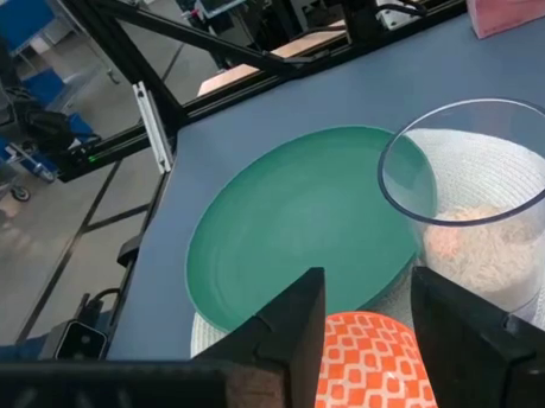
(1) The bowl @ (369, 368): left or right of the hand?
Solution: Right
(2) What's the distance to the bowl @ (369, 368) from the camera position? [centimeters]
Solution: About 23.1 cm
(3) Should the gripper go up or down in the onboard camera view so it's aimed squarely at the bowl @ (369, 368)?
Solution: Down
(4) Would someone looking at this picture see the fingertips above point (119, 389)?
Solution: Yes
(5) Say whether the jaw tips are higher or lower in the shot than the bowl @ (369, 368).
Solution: Higher
